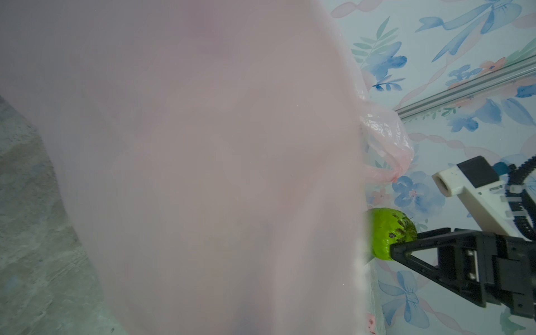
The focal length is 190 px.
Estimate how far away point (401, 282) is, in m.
0.61
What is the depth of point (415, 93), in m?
0.63
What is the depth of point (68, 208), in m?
0.16
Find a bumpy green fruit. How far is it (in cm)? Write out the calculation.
Position in the image: (393, 229)
Edge pixels: (371, 235), (416, 231)
Size in the image = sqrt((416 - 371)^2 + (235 - 231)^2) = 45 px
Real size: about 5.9 cm
Depth = focal length * real size / size in the image = 190 * 5.9 / 45 = 24.9 cm
